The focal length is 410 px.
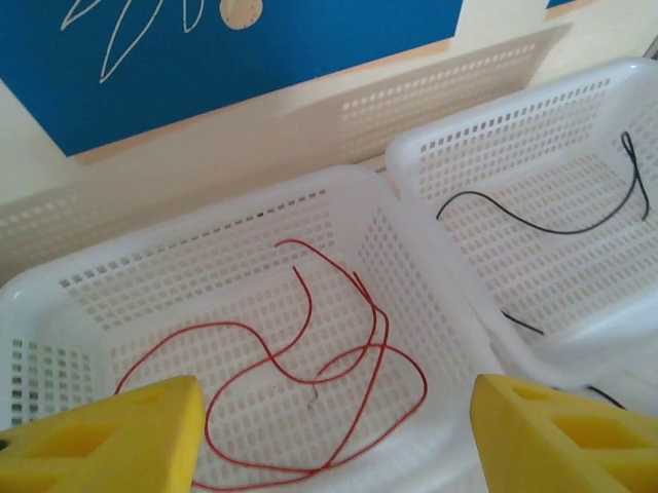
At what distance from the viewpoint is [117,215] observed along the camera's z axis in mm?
447

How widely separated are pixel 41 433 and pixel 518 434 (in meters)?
0.082

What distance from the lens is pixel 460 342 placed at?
30.4 centimetres

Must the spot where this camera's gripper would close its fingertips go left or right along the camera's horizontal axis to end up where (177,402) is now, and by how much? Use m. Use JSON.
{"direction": "left", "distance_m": 0.032}

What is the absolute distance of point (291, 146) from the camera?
0.475 metres

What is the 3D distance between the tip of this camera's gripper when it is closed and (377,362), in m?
0.297

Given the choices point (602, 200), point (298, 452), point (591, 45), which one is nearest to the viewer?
point (298, 452)

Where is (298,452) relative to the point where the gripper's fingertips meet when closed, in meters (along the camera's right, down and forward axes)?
(-0.028, 0.144, 0.254)

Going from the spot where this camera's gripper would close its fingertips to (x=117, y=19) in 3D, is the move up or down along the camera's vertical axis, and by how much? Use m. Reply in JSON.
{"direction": "up", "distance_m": 0.204}

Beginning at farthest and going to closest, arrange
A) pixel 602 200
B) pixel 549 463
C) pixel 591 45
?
pixel 591 45
pixel 602 200
pixel 549 463

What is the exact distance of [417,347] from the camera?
0.362 metres

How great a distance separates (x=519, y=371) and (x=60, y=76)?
1.348ft

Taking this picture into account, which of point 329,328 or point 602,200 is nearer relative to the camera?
point 329,328

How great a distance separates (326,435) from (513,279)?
247 millimetres

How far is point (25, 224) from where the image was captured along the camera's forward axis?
1.331 ft

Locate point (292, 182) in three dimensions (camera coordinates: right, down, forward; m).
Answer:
(-0.034, -0.059, 0.376)

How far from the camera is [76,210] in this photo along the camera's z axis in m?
0.418

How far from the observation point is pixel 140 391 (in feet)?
0.273

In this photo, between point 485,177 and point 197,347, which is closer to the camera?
point 197,347

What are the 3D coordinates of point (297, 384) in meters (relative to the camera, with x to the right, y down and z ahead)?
(-0.030, 0.129, 0.376)

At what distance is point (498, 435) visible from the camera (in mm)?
80

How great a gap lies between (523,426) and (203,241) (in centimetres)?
34.1

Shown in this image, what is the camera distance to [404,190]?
36.6 centimetres

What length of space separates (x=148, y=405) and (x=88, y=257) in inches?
12.46

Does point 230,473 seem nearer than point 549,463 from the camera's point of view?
No

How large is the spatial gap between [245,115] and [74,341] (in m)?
0.271

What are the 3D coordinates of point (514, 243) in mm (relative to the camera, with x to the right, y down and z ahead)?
(205, -2, 446)
